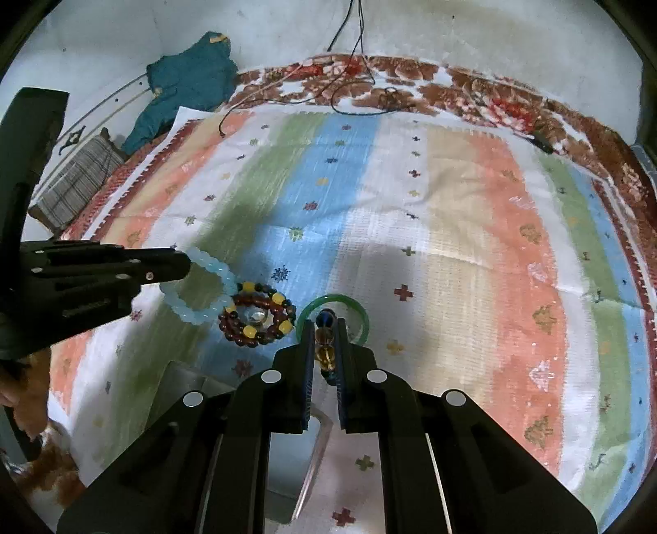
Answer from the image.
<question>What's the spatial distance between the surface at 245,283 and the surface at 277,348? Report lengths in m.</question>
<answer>0.092 m</answer>
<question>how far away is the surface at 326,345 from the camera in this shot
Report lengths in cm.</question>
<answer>12.3 cm</answer>
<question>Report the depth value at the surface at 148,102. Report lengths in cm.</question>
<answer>70.8 cm</answer>
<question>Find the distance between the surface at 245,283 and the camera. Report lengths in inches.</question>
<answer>11.5 in</answer>
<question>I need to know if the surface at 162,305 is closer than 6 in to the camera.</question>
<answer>no</answer>
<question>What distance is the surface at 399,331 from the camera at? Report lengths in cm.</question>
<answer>23.9 cm</answer>
